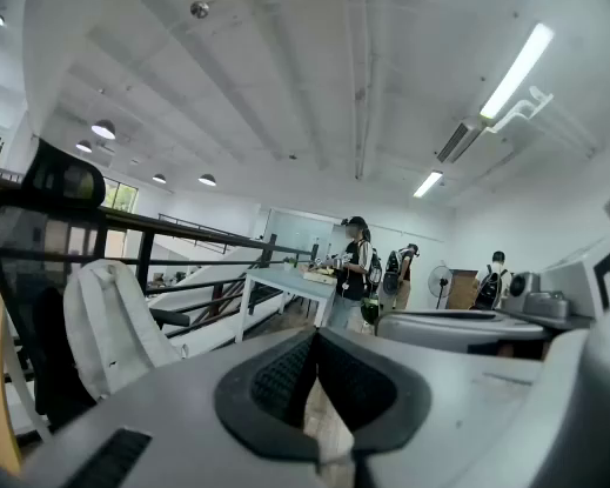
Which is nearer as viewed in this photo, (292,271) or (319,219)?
(292,271)

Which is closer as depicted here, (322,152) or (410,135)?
(410,135)

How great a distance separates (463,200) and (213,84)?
6.771 metres

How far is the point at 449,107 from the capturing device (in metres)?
1.848

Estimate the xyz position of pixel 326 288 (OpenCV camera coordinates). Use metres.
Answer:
(0.204, 0.436, 1.688)

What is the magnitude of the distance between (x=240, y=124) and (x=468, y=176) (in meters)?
5.743

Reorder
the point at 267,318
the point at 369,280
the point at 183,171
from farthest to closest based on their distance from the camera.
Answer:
the point at 183,171, the point at 267,318, the point at 369,280

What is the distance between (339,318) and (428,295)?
3952mm

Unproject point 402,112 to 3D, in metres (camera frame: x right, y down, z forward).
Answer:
(1.678, -2.280, 2.377)

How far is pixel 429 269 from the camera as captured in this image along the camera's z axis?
439.1 centimetres

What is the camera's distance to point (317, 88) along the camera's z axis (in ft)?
8.111

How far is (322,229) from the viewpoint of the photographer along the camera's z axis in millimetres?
5130

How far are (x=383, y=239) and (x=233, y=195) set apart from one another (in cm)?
504.9

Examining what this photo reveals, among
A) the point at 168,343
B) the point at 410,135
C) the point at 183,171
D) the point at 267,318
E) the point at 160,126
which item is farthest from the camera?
the point at 183,171

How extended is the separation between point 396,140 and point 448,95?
146.4 cm

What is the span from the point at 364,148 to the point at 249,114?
2773mm

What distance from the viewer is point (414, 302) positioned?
4.407 meters

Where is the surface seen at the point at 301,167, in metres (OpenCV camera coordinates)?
(-0.123, -2.459, 5.406)

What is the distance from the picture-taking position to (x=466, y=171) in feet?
9.713

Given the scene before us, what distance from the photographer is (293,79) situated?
2365 millimetres

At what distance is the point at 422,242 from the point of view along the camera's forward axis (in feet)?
14.786

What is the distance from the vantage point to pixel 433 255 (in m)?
4.400

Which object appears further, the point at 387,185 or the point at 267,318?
the point at 387,185
